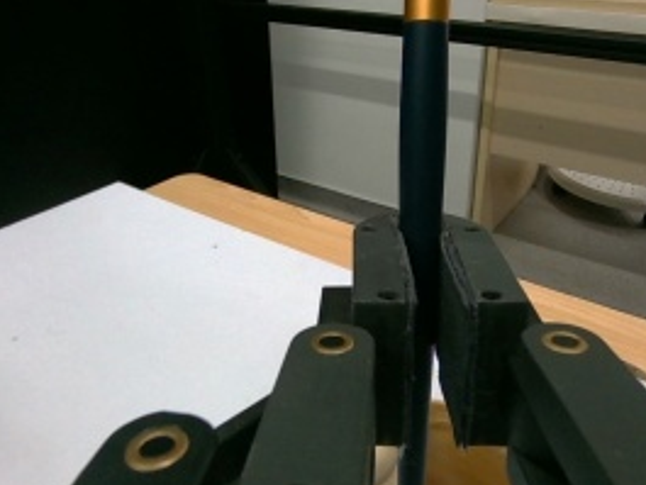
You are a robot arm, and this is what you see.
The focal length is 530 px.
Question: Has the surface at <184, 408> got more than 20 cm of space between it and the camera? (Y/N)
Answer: Y.

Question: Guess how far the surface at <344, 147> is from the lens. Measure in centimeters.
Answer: It's roughly 170.1 cm from the lens.

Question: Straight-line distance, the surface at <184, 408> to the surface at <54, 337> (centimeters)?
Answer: My estimate is 13.2 cm.

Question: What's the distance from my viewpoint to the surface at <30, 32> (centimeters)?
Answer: Estimated at 106.9 cm.

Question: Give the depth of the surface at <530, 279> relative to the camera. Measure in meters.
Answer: Approximately 1.481 m.

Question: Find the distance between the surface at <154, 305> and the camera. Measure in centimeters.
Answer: 43.0 cm or so.

